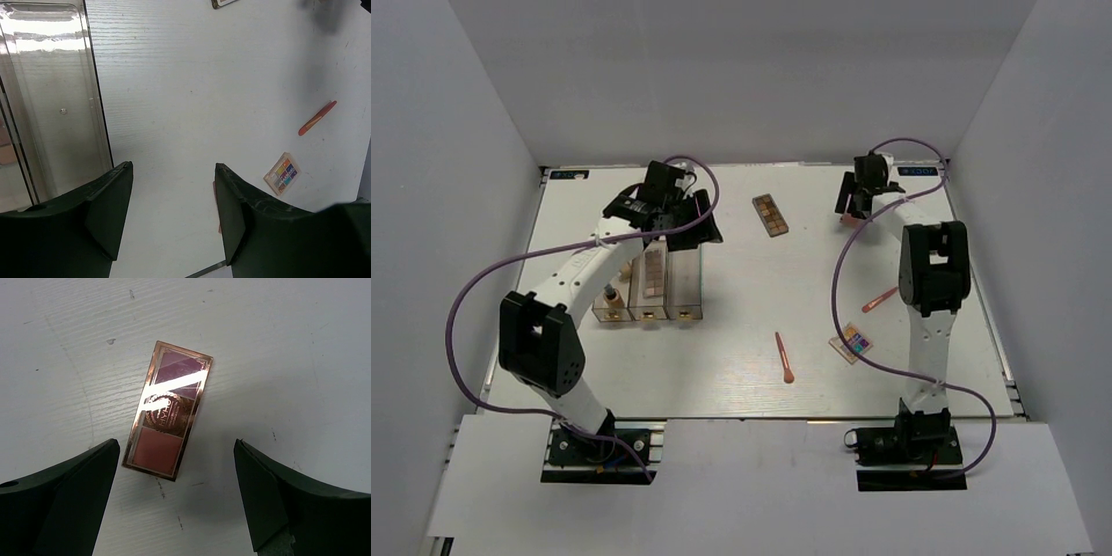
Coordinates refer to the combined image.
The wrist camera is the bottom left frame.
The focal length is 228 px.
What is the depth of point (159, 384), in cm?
18.1
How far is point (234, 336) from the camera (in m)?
0.183
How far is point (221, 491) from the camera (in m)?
0.193
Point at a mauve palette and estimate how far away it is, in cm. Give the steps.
Pixel: (168, 417)
Opposite edges: (149, 473), (185, 348)
Size in the image = √((185 - 149)² + (473 - 348)²) = 130 px
True size ≈ 10.5 cm
Distance from the camera = focal length · true size / size in the image = 228 · 10.5 / 130 = 18.4 cm
